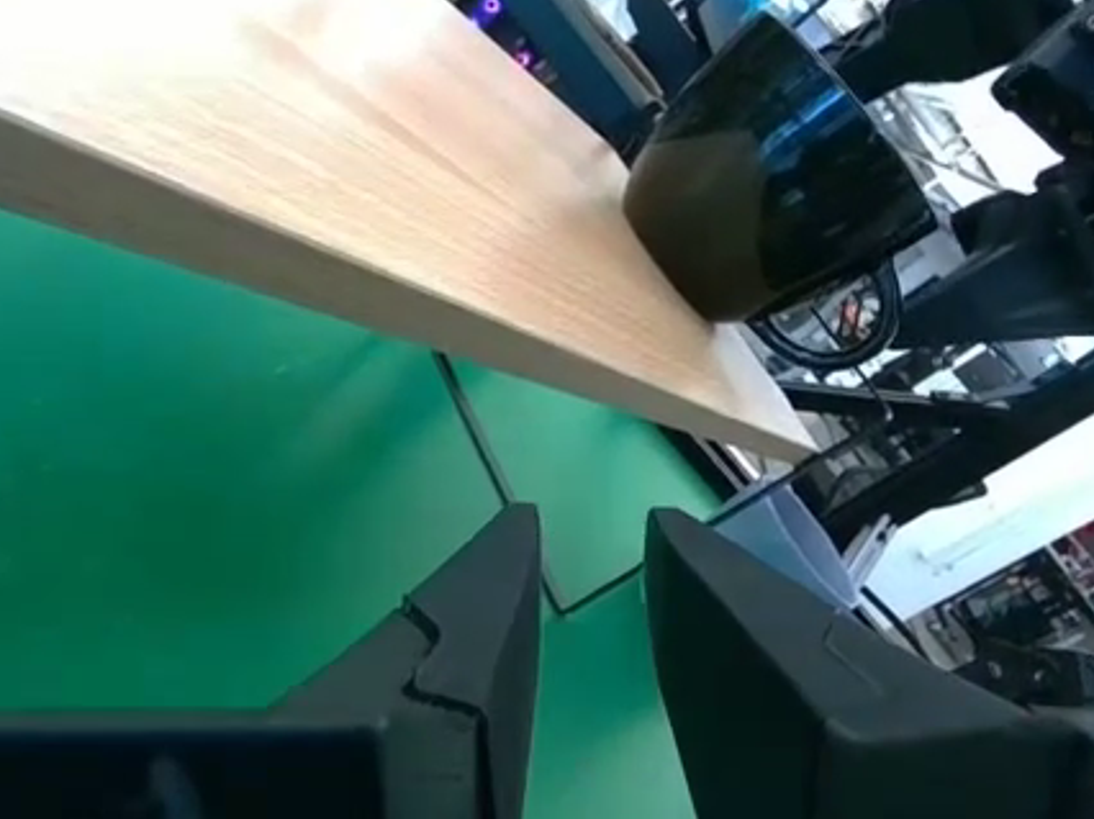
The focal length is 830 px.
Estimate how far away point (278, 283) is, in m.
0.116
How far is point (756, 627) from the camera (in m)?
0.072
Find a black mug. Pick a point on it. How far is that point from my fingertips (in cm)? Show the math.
Where the fingertips would meet: pixel (598, 541), depth ≈ 11.0 cm
Black mug: pixel (774, 204), depth ≈ 29.8 cm
Forward = object depth - fingertip depth = 29.8 - 11.0 = 18.8 cm
Right of the fingertips ≈ 8.1 cm
Down from the fingertips ≈ -8.8 cm
Distance = √(forward² + right² + down²) = √(18.8² + 8.1² + (-8.8)²) = 22.3 cm
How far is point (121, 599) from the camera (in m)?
0.226
